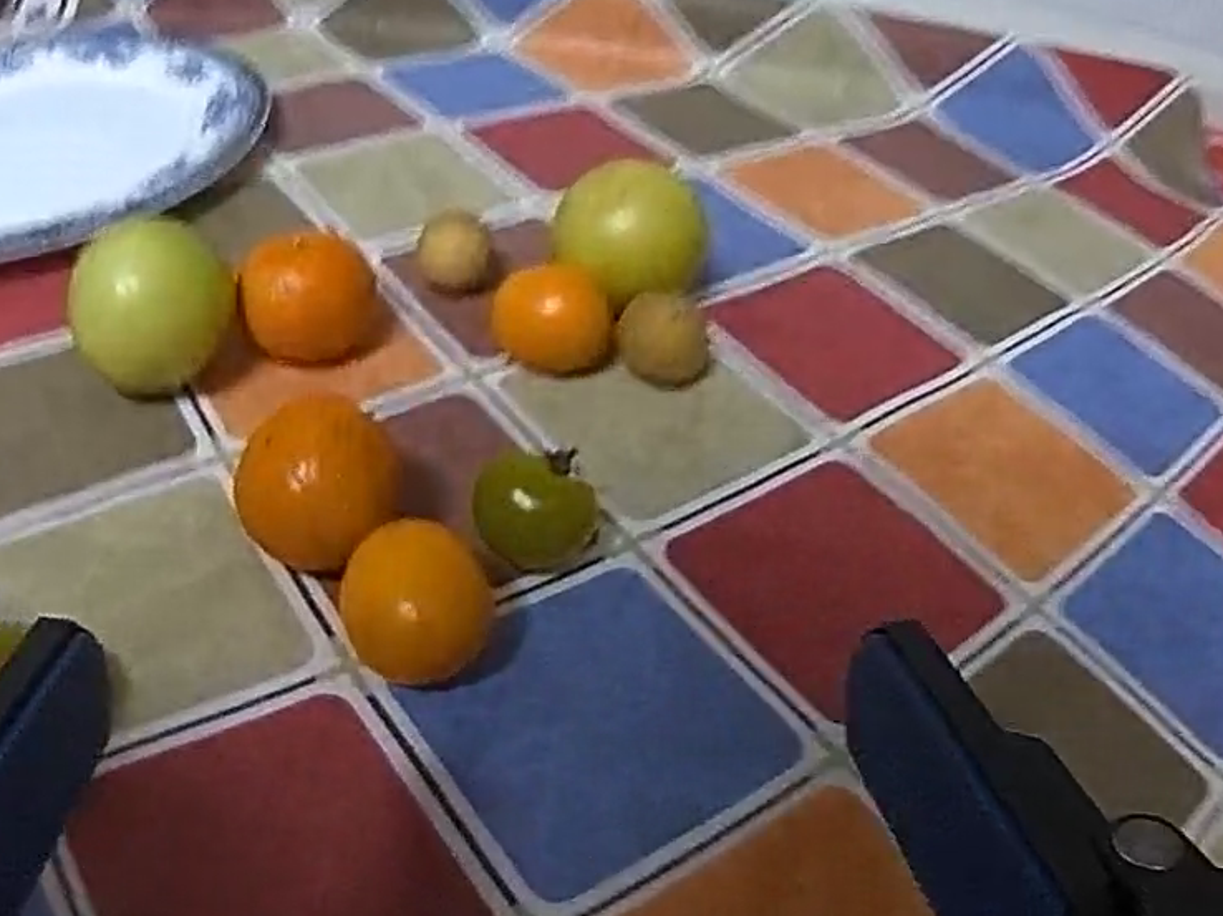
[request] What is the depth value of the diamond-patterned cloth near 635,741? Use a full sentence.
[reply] In this image, the depth of the diamond-patterned cloth near 635,741 is roughly 20.6 centimetres.
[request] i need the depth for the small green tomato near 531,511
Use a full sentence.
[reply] In this image, the depth of the small green tomato near 531,511 is roughly 23.3 centimetres.
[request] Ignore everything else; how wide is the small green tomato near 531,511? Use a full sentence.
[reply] Width-wise, the small green tomato near 531,511 comes in at 3.1 centimetres.
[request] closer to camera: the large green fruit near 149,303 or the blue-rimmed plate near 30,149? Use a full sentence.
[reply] In this photo, of the large green fruit near 149,303 and the blue-rimmed plate near 30,149, the one closer to the camera is the large green fruit.
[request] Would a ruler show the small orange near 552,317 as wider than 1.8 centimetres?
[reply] Yes
